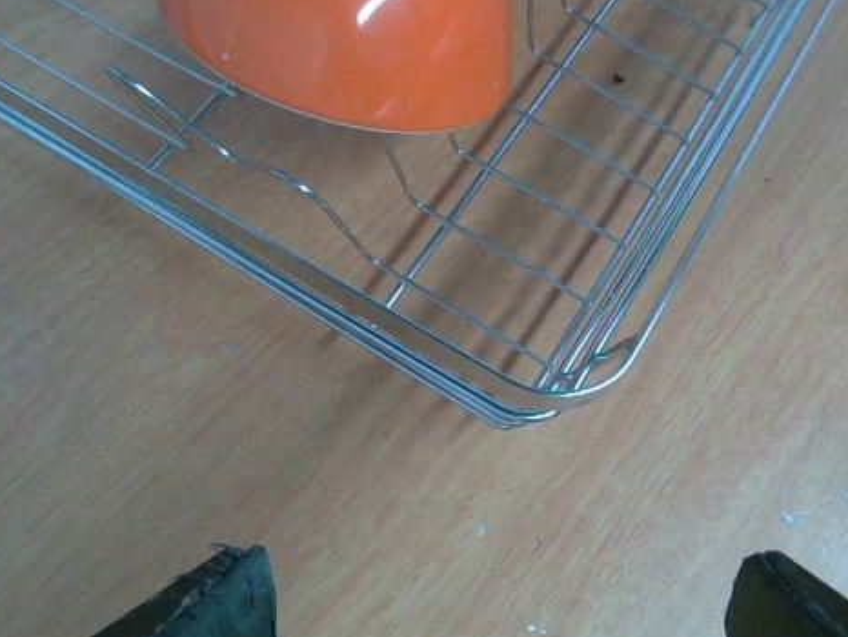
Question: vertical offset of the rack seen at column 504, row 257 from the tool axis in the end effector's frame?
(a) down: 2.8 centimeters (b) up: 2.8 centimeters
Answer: a

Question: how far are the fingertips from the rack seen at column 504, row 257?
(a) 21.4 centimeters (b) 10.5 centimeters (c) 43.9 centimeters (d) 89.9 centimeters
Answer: a

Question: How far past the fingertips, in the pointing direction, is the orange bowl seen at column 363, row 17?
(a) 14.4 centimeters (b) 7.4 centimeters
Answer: a

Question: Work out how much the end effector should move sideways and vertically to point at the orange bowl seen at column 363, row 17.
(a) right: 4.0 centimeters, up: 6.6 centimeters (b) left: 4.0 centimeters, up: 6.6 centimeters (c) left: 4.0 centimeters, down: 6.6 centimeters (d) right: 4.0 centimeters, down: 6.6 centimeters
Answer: b

